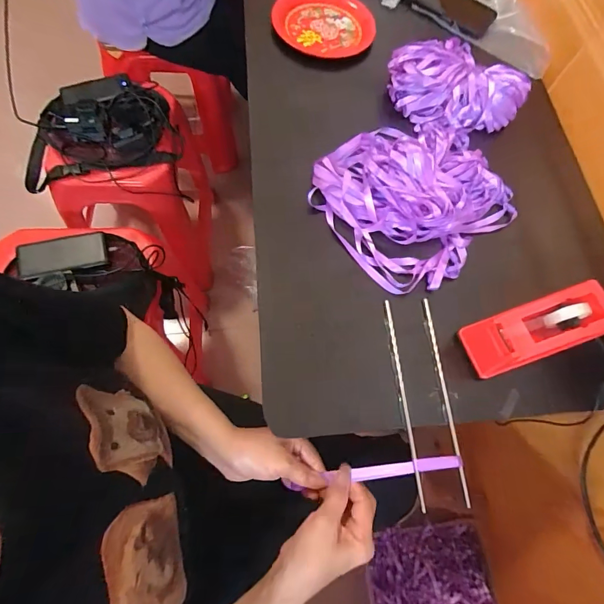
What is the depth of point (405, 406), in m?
0.413
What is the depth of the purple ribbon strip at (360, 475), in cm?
41.6
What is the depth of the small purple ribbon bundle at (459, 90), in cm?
56.0
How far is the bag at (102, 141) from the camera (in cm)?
85.0
